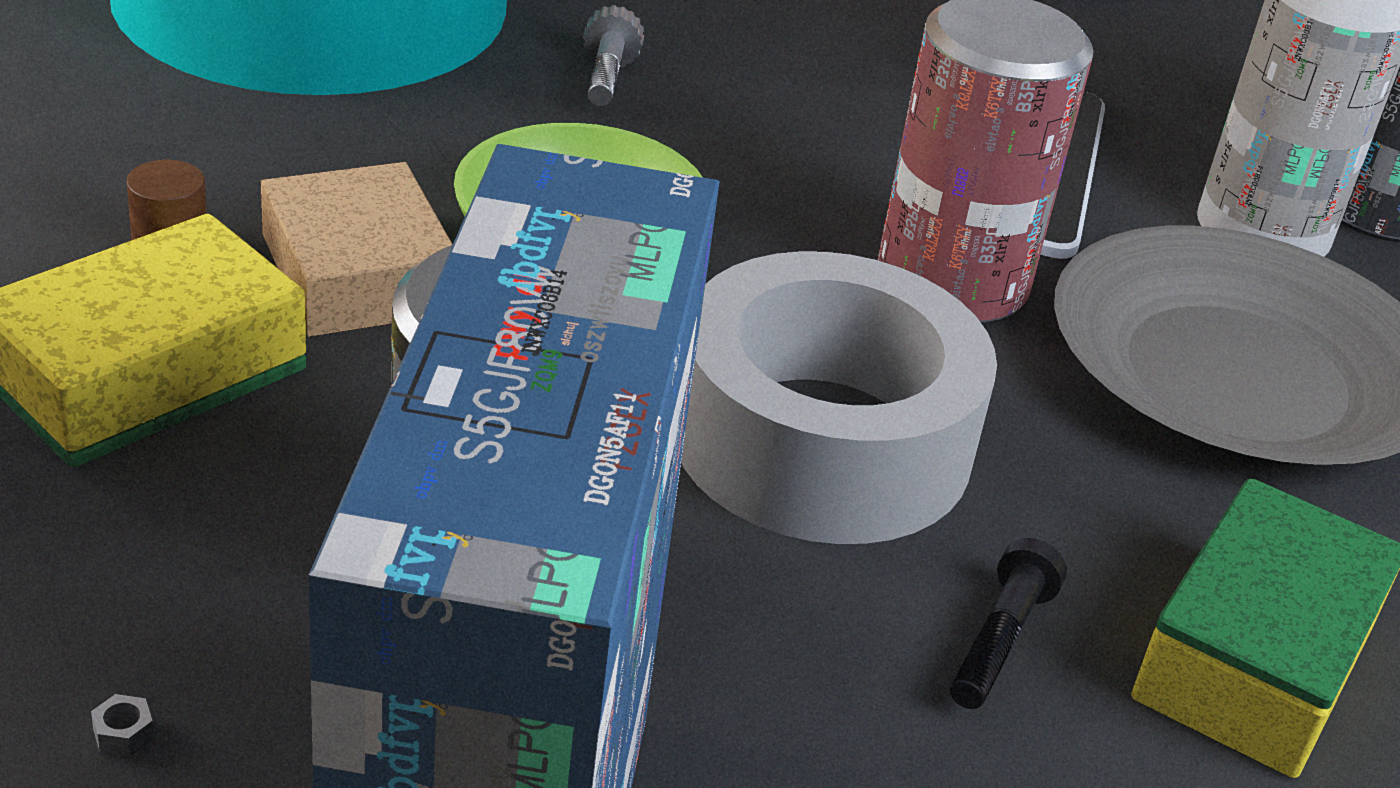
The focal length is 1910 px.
> Estimate the real-world distance between the surface at (1302, 249) and the box located at (518, 493). Answer in mm.
546 mm
> How far does the bolt located at (1023, 588) lie from the point of view of this shot, in mm?
645 mm
> Which of the can located at (985, 148) and the box located at (518, 493) is the camera farther from?
the can
> camera to the sponge located at (146, 337) distance pls
Answer in mm.
667 mm
> i need the depth for the surface at (276, 26)
Answer in mm.
857 mm
> Please tell me the depth of the surface at (981, 722) as seen from the camera. Answer in mm.
618 mm
